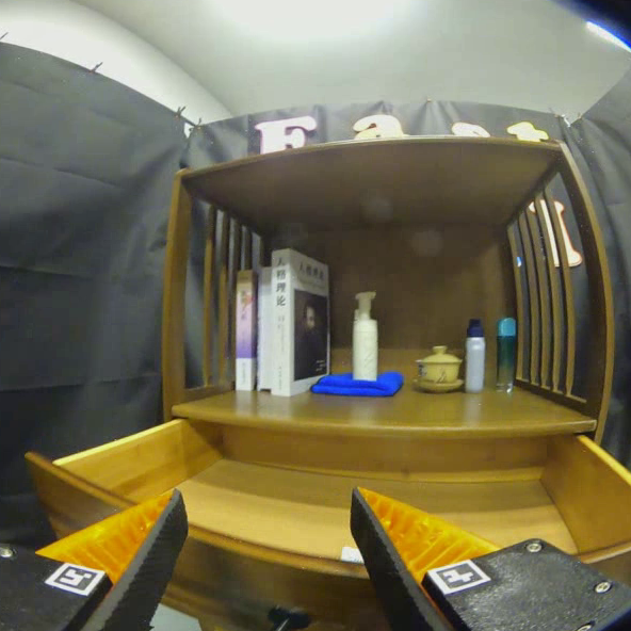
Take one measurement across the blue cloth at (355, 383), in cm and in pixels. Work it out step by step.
Actual size ≈ 14.7 cm
Edge pixels: (316, 383), (403, 383)
Size in pixels = 403 - 316 = 87 px
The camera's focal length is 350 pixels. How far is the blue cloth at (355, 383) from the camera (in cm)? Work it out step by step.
Distance = focal length × actual size / size in pixels = 350 × 14.7 / 87 = 59.1 cm
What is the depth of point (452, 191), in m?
0.45
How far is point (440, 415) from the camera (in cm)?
37.5
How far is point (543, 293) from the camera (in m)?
0.42
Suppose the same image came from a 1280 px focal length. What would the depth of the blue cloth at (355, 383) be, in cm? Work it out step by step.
Distance = focal length × actual size / size in pixels = 1280 × 14.7 / 87 = 216.3 cm
